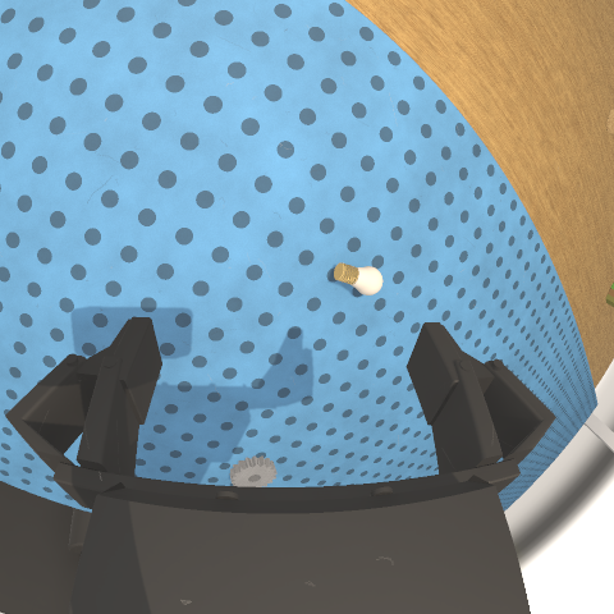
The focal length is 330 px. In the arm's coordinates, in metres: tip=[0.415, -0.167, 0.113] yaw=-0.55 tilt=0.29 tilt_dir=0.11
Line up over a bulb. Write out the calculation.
Bulb: at (360, 278)
Spot straight below the gripper: (239, 254)
Error right in the image: about 0.087 m
Error up in the image: about -0.016 m
Image right, in the arm's axes = (cos(yaw), sin(yaw)) = (cos(-0.55), sin(-0.55)) = (0.853, -0.523)
Image up, in the arm's axes = (-sin(yaw), cos(yaw)) = (0.523, 0.853)
Move = error right * image right + error up * image up = 0.087 * (0.853, -0.523) + (-0.016) * (0.523, 0.853) = (0.066, -0.059) m
Target = tip + move = (0.415, -0.167) + (0.066, -0.059) = (0.481, -0.226) m
Distance to move = sqrt(0.066^2 + (-0.059)^2) = 0.089 m
Lined up already (within 0.02 m)? 0.089 >= 0.02, so no
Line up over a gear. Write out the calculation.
Gear: at (253, 467)
Spot straight below the gripper: (239, 254)
Error right in the image: about 0.010 m
Error up in the image: about -0.220 m
Image right, in the arm's axes = (cos(yaw), sin(yaw)) = (cos(-0.55), sin(-0.55)) = (0.853, -0.523)
Image up, in the arm's axes = (-sin(yaw), cos(yaw)) = (0.523, 0.853)
Move = error right * image right + error up * image up = 0.010 * (0.853, -0.523) + (-0.220) * (0.523, 0.853) = (-0.107, -0.193) m
Target = tip + move = (0.415, -0.167) + (-0.107, -0.193) = (0.308, -0.360) m
Distance to move = sqrt((-0.107)^2 + (-0.193)^2) = 0.221 m
Lined up already (within 0.02 m)? 0.221 >= 0.02, so no
